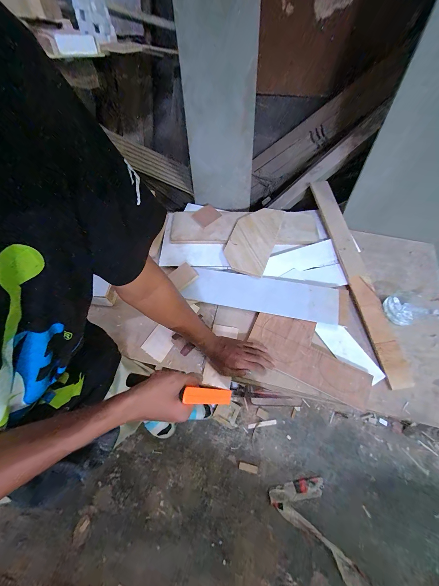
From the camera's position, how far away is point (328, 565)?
2.995 ft

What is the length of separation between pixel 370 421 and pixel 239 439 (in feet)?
2.262

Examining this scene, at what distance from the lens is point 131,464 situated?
1131 millimetres

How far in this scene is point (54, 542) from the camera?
0.997m

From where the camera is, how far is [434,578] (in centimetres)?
87.2

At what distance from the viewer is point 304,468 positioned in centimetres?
108.0

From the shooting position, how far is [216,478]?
1.098 meters

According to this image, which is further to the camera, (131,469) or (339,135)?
(131,469)

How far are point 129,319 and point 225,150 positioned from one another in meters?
0.663

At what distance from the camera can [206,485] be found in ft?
3.573

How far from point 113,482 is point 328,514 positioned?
102.6 cm

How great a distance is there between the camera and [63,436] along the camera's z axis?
26.8 cm

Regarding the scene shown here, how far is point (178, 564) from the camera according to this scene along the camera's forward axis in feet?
3.153

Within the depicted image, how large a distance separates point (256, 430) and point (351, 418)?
50.8cm

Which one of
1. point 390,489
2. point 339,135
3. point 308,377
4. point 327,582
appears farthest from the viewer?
point 390,489

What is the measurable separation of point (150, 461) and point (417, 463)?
130.6 centimetres

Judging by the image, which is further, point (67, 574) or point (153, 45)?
point (67, 574)

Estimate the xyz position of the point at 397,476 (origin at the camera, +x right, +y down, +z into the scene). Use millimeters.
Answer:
(831, 855, 1027)

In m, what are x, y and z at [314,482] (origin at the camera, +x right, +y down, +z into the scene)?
(0.449, 0.898, 1.043)

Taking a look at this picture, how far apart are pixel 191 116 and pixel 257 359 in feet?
2.691

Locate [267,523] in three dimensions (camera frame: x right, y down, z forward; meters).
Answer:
(0.215, 1.034, 0.990)

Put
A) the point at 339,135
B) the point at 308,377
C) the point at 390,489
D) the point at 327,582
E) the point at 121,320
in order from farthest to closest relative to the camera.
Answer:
the point at 390,489 → the point at 327,582 → the point at 339,135 → the point at 121,320 → the point at 308,377

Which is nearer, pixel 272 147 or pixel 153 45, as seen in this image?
pixel 153 45
